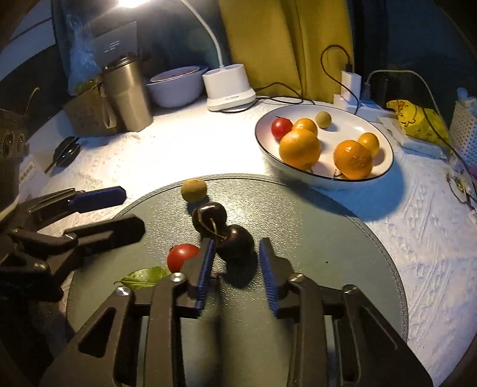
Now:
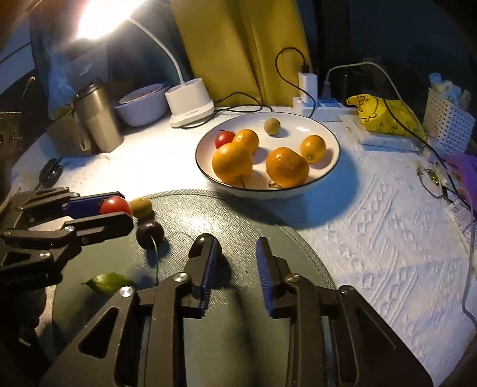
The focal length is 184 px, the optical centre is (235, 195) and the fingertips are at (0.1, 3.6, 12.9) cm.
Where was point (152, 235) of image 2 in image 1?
[212, 217]
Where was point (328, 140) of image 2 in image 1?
[380, 139]
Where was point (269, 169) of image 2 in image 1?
[338, 159]
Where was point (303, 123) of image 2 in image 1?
[354, 120]
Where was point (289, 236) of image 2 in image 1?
[359, 226]
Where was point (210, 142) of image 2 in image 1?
[266, 127]
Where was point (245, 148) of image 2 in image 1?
[314, 136]
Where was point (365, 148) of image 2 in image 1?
[404, 151]
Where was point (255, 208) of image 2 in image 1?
[322, 197]
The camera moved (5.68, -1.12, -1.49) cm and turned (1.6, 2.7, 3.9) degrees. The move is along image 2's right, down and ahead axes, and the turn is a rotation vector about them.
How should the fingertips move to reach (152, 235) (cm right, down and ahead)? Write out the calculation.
In image 1: (212, 217)
Lens distortion: too large to triangulate
Estimated depth ≈ 15.2 cm
Right of the camera ≈ -7.5 cm
Down from the camera ≈ 3.6 cm
Offset = (right, down, depth) − fingertips = (-7.5, 3.6, 15.2) − (0.1, 3.6, 12.9) = (-7.6, 0.0, 2.3) cm
Between the fingers? no
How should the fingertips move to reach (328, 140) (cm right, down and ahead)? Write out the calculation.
In image 1: (380, 139)
Lens distortion: too large to triangulate
Estimated depth ≈ 20.6 cm
Right of the camera ≈ 11.9 cm
Down from the camera ≈ -7.0 cm
Offset = (right, down, depth) − fingertips = (11.9, -7.0, 20.6) − (0.1, 3.6, 12.9) = (11.8, -10.6, 7.7) cm
Between the fingers? no
